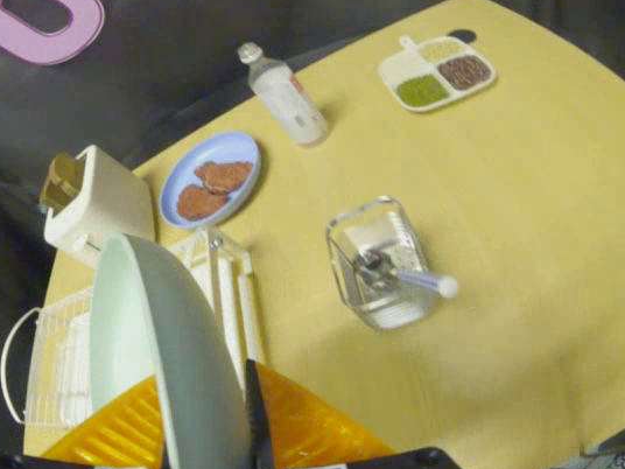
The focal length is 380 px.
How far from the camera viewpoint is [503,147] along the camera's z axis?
41.5cm

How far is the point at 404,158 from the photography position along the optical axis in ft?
1.550

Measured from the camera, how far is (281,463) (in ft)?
0.260

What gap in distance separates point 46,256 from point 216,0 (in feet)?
2.971

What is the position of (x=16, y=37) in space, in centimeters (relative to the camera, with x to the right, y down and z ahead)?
(-58.5, -47.8, 51.1)

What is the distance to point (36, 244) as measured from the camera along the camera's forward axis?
893 millimetres

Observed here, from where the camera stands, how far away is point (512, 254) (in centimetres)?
35.4

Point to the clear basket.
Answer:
(373,233)

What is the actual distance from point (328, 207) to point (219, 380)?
408 millimetres

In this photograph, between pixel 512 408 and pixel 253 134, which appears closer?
pixel 512 408

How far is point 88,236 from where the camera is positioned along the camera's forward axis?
0.509 metres

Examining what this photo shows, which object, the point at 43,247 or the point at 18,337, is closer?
the point at 18,337

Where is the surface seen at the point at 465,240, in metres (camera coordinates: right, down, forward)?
(0.165, 0.009, 0.386)

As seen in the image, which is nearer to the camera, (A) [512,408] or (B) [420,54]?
(A) [512,408]

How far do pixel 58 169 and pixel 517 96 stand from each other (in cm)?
70.6

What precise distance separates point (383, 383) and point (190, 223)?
378mm

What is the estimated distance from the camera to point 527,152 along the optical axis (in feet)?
1.301

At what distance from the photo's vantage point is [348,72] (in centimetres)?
59.7
